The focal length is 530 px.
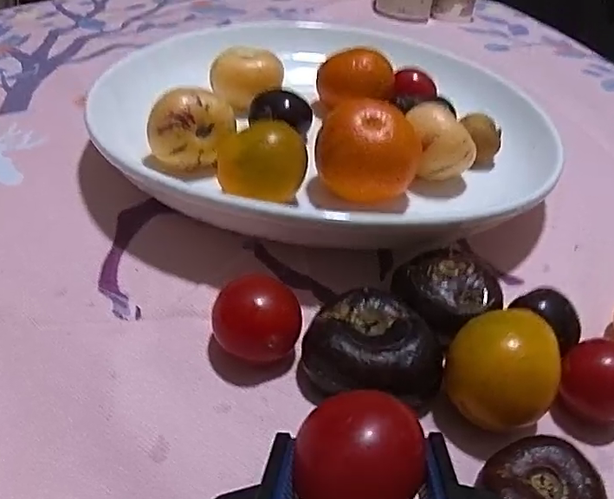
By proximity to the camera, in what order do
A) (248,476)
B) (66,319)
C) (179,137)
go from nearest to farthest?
(248,476), (66,319), (179,137)

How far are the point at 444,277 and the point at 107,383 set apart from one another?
12.3 centimetres

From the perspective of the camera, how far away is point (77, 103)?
0.334 meters

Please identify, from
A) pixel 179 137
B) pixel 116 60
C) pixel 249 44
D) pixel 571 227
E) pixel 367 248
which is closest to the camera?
pixel 367 248

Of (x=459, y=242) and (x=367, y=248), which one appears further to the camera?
(x=459, y=242)

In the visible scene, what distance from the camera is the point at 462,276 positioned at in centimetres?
18.7

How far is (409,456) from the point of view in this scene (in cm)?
10.1

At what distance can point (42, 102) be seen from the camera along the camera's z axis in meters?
0.334

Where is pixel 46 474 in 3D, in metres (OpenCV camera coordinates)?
(-0.079, 0.063, 0.134)

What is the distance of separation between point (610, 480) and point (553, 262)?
11.8cm

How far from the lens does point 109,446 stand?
14.5 cm

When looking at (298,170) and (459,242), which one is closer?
(298,170)

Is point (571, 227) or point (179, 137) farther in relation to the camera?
point (571, 227)

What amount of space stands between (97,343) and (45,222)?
0.085 meters

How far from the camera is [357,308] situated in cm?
17.4

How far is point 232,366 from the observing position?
0.572ft

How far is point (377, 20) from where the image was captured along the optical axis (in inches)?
22.39

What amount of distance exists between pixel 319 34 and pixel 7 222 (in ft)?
0.854

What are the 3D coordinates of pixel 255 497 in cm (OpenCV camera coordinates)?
(-1.0, 4.4, 8.8)

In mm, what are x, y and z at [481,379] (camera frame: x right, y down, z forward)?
(50, 37, 145)

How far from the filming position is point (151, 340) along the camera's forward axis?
0.593 ft

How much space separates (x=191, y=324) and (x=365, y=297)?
0.207ft

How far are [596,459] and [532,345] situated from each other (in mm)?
52
